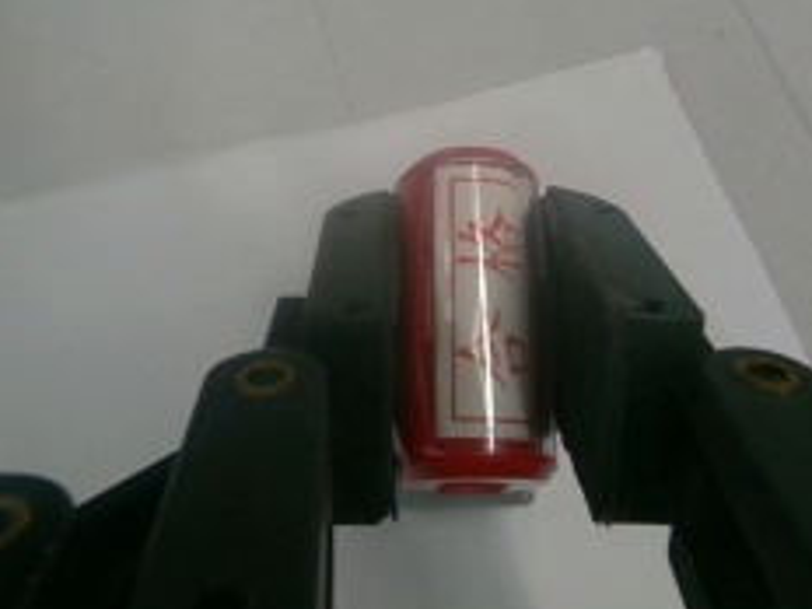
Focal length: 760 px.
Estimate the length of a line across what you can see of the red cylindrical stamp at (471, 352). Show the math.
Actual size ≈ 4.1 cm
Opposite edges: (458, 148), (480, 490)
Size in the image = √((480 − 458)² + (490 − 148)²) = 343 px
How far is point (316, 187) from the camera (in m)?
0.15
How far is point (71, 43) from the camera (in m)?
0.16
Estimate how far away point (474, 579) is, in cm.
12.6
